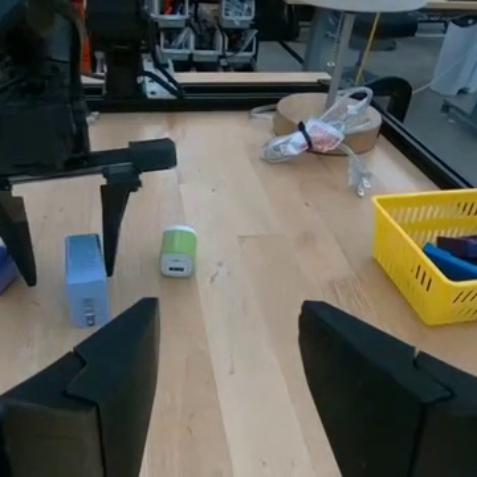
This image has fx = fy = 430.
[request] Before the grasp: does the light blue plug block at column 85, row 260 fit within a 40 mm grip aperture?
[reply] yes
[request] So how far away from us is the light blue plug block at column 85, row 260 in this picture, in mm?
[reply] about 314 mm
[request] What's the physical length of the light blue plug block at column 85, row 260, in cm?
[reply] about 7 cm
